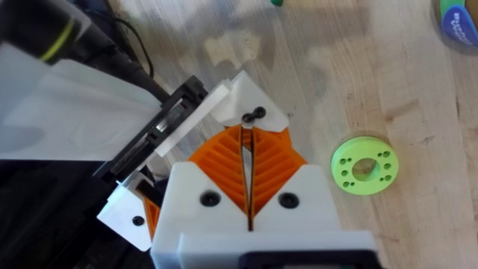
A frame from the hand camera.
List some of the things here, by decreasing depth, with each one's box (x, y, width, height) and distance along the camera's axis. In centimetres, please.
1. green plastic ring: [331, 137, 68, 58], 38.1 cm
2. blue and green tape roll: [440, 0, 38, 47], 27.2 cm

